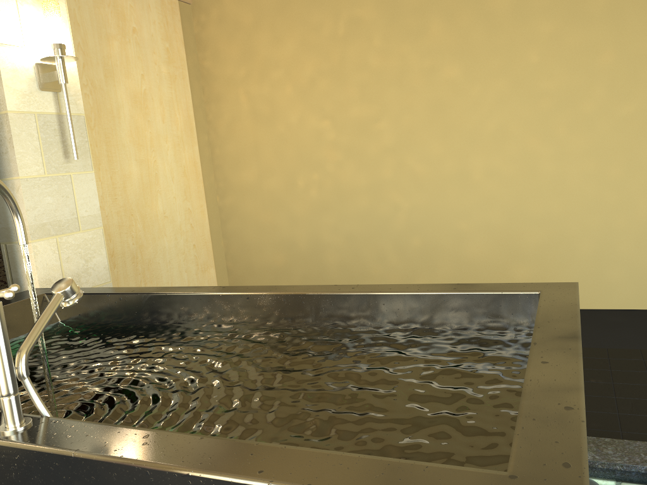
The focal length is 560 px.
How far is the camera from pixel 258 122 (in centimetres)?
443

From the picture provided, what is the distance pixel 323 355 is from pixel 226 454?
2.37ft

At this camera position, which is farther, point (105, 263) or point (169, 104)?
point (169, 104)

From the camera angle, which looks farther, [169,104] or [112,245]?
[169,104]

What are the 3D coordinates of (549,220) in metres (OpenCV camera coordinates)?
(1.49, -0.09, 3.69)

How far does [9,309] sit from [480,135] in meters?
2.95

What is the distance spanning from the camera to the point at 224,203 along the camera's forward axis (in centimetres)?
468

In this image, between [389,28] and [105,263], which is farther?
[389,28]

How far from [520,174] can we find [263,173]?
76.8 inches

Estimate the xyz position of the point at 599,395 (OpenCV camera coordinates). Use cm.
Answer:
(122, 71, 248)

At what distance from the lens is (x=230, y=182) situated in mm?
4628

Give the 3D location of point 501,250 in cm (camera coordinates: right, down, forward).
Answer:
(122, 11, 385)

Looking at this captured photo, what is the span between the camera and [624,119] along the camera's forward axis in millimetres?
3427

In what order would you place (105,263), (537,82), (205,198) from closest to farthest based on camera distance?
(105,263) → (537,82) → (205,198)

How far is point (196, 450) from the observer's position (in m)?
0.83

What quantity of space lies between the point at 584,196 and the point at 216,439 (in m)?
3.33

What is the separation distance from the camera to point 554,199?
366 centimetres

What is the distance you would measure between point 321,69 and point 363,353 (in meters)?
3.07

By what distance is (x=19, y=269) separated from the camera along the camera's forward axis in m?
2.76

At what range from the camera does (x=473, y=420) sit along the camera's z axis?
1.06 m

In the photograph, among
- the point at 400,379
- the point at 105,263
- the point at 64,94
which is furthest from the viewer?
the point at 105,263

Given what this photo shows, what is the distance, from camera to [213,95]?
15.0 ft

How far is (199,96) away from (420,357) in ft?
12.0
